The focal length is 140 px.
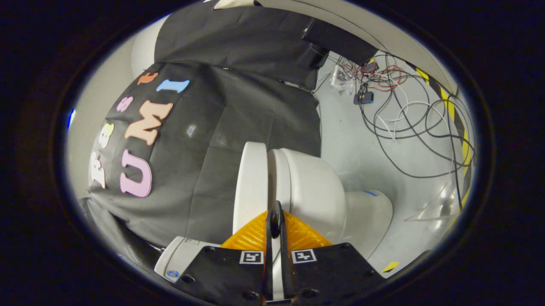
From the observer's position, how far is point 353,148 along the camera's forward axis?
0.532m

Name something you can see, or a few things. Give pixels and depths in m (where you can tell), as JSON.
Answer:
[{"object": "pale floor", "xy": [353, 144], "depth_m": 0.531}, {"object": "small black box", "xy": [363, 98], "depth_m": 0.440}, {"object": "rounded bowl", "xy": [313, 191]}, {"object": "pedestal", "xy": [368, 212]}]

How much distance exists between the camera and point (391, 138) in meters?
0.328

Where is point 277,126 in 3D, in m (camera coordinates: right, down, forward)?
(0.012, -0.234, 0.848)

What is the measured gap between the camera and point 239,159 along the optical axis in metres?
0.723

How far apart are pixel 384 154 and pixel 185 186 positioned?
0.873 metres

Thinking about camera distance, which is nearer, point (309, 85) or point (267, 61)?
point (267, 61)

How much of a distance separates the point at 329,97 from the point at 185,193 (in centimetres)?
107.4

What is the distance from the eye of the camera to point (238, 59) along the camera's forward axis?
0.779m

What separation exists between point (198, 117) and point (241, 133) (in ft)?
0.968

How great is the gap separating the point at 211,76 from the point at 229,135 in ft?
2.109

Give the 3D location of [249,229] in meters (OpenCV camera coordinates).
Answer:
(-0.022, 0.067, 0.099)

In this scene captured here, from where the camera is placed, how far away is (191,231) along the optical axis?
52.3cm

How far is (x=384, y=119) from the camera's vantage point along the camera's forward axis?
35.6 centimetres

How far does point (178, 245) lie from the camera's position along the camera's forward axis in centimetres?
29.1

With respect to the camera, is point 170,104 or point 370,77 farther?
point 170,104

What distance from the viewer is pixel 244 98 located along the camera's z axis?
2.803 feet

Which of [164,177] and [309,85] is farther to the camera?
[309,85]
